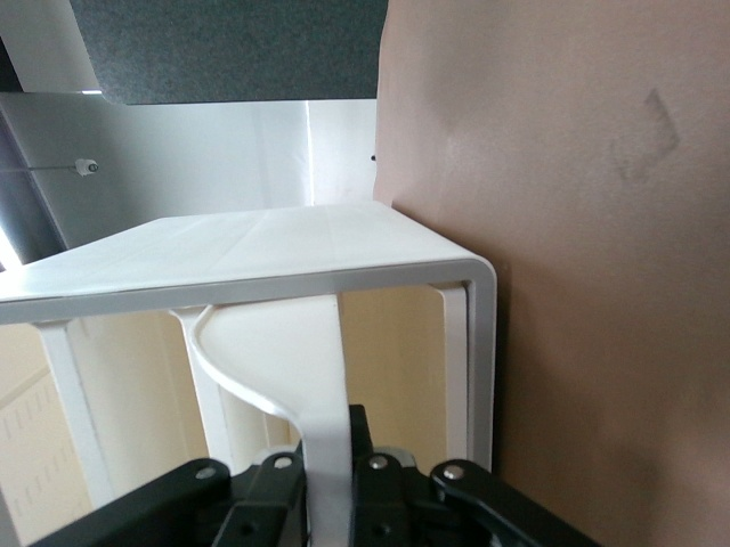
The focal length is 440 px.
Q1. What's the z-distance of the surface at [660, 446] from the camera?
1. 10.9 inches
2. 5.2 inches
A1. 2

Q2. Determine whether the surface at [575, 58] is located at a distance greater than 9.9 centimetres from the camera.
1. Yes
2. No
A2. 1

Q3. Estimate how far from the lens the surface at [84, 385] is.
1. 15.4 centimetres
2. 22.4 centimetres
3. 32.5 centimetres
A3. 2

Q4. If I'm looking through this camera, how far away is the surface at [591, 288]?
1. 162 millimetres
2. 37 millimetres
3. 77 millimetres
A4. 1

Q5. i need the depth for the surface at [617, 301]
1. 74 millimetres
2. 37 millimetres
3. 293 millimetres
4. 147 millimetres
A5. 4

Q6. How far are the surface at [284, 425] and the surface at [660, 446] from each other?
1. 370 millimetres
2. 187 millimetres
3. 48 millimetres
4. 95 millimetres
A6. 2

